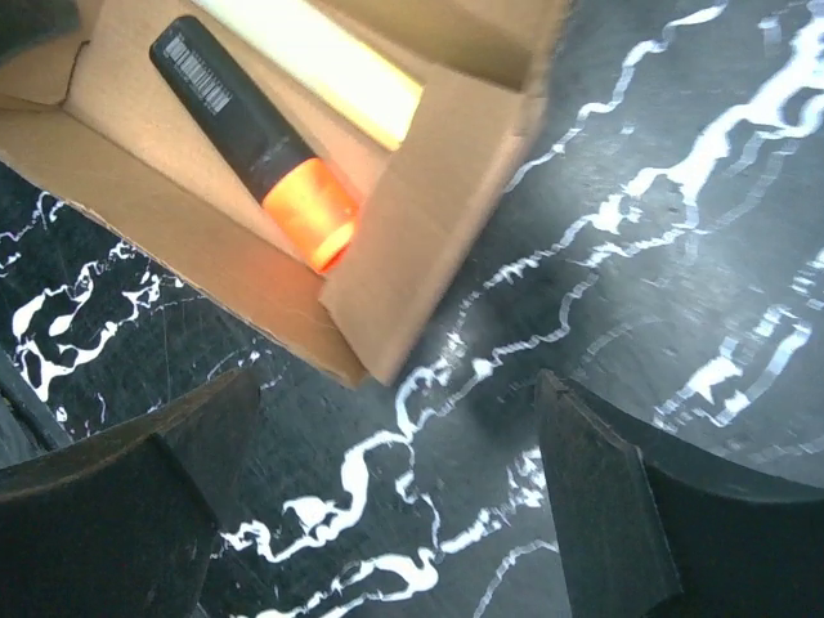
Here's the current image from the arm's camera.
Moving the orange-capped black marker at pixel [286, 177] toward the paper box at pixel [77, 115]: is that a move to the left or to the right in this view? left
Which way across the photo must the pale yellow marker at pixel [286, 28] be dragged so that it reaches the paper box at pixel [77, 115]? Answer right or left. left
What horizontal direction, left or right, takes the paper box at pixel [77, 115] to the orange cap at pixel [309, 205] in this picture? right
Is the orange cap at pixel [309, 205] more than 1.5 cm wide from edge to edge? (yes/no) yes
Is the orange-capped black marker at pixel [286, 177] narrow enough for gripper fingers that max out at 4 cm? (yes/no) yes
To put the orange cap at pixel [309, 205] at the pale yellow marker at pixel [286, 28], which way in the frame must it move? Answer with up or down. up
